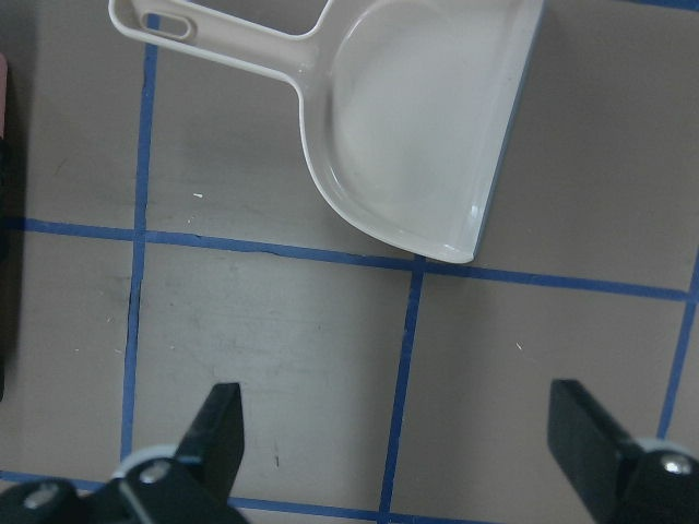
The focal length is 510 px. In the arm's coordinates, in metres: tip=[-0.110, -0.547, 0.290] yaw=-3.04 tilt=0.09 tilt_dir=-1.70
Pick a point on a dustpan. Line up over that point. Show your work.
Dustpan: at (427, 131)
Spot straight below the gripper: (373, 266)
Gap right in the picture: about 0.045 m
Gap up in the picture: about 0.111 m
Picture right, in the arm's axes = (cos(yaw), sin(yaw)) = (cos(-3.04), sin(-3.04)) = (-0.995, -0.101)
Picture up, in the arm's axes = (-sin(yaw), cos(yaw)) = (0.101, -0.995)
Move = gap right * picture right + gap up * picture up = 0.045 * (-0.995, -0.101) + 0.111 * (0.101, -0.995) = (-0.034, -0.115) m
Target = tip + move = (-0.110, -0.547) + (-0.034, -0.115) = (-0.144, -0.662) m
Length of the move = sqrt((-0.034)^2 + (-0.115)^2) = 0.120 m
Already lined up (within 0.02 m)? 0.120 >= 0.02, so no
